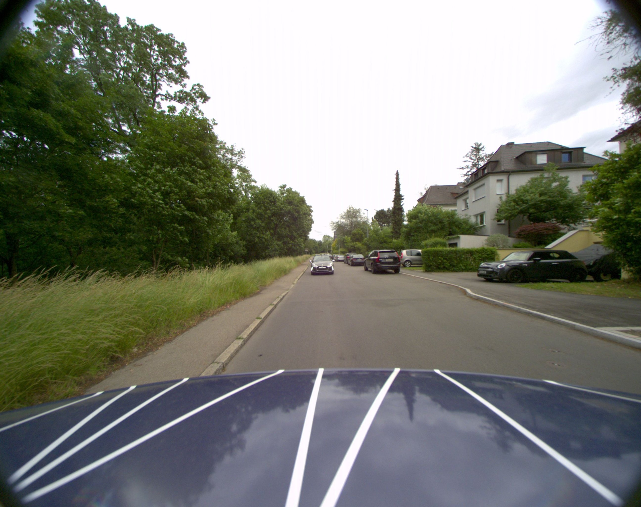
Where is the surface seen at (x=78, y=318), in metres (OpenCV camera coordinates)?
(-3.38, 0.87, 3.13)

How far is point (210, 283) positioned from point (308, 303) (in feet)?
10.3

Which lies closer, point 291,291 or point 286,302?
point 286,302

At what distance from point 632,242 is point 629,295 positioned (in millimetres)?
1706

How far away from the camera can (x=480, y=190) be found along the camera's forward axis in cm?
2384

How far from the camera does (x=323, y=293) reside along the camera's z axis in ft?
30.7

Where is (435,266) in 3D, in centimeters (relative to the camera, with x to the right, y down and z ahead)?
(778, 70, 1535)

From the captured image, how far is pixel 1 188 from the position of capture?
6292 mm

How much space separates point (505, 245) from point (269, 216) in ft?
78.1

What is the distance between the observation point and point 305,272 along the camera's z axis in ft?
65.4

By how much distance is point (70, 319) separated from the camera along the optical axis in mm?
2916

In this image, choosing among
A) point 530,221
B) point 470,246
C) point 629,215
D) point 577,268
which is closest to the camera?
point 629,215

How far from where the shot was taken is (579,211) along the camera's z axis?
56.7 ft

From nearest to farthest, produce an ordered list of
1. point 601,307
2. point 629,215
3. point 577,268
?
point 601,307 < point 629,215 < point 577,268

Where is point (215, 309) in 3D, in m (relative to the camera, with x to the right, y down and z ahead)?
(-2.95, 1.47, 6.27)

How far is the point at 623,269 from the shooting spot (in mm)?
7614

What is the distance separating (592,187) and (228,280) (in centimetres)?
1266

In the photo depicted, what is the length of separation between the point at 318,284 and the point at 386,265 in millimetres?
5622

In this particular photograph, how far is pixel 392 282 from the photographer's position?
12380 millimetres

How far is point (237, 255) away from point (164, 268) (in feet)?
34.3

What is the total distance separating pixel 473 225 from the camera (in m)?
22.6

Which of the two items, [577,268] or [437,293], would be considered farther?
[577,268]

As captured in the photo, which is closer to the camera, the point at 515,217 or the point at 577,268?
the point at 577,268
